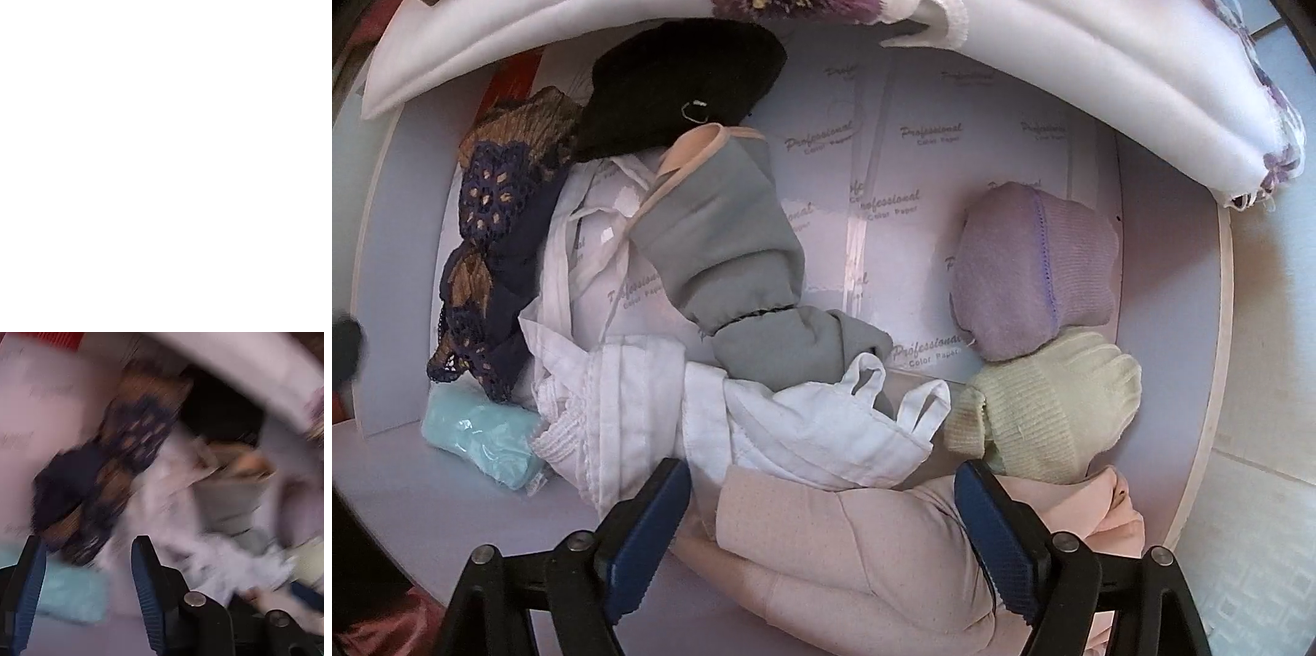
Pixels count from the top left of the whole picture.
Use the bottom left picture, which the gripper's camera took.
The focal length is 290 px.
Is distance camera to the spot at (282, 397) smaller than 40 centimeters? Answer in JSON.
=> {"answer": true}
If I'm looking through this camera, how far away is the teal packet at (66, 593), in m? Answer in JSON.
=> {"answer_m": 0.222}
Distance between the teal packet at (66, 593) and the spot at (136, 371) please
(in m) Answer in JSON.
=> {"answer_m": 0.182}
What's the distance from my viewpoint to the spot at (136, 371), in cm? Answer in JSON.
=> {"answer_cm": 19.9}
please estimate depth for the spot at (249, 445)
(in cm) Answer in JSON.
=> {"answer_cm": 28.8}
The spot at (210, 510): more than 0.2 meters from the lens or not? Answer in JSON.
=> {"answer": true}
